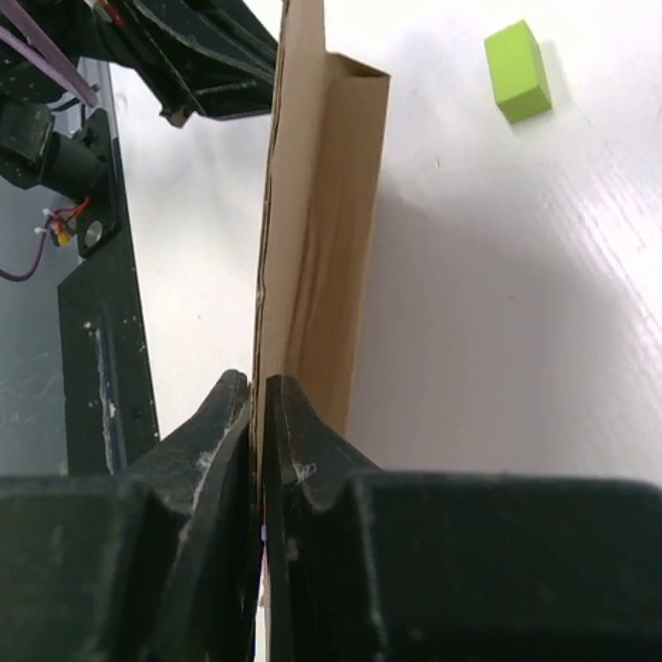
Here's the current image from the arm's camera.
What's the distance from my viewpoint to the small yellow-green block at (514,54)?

32.3 cm

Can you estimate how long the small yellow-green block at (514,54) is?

5.4 cm

